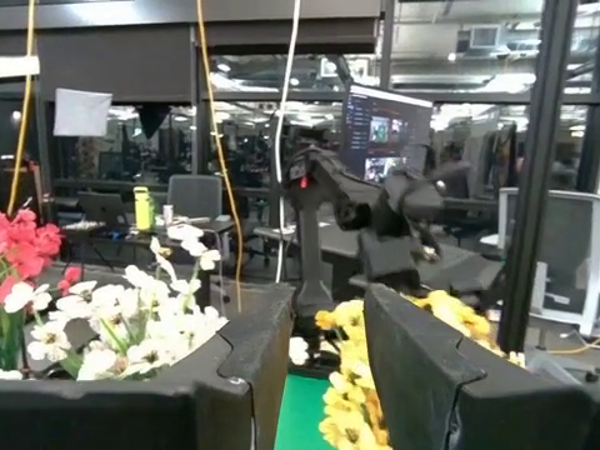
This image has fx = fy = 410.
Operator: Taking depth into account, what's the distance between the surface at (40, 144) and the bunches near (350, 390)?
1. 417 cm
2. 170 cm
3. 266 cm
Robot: 1
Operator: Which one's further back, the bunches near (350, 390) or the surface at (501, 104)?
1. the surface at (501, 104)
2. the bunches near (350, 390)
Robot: 1
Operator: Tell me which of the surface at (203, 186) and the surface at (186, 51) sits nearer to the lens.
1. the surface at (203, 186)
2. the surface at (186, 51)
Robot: 1
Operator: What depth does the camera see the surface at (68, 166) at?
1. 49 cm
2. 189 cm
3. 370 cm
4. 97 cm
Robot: 3
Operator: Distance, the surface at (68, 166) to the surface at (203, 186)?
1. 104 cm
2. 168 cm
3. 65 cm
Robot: 2
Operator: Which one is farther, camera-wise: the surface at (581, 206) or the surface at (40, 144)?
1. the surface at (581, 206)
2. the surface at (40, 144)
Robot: 2
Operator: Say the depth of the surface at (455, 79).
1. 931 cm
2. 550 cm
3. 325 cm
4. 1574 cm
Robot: 3
